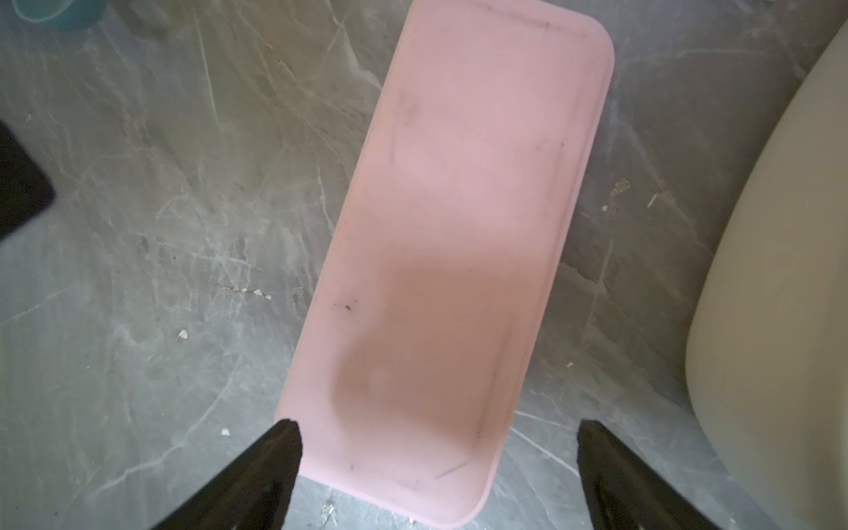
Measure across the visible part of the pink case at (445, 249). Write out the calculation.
Actual size ≈ 8.8 cm
Opposite edges: (340, 217), (551, 283)
Apparent size = √((551 − 340)² + (283 − 217)²) = 221 px
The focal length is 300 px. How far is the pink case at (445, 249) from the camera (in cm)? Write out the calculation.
Depth = focal length × actual size / apparent size = 300 × 8.8 / 221 = 11.9 cm
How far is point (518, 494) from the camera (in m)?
0.141
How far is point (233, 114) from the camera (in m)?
0.156
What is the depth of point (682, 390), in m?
0.141
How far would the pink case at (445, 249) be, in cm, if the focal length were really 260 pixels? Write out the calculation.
Depth = focal length × actual size / apparent size = 260 × 8.8 / 221 = 10.4 cm
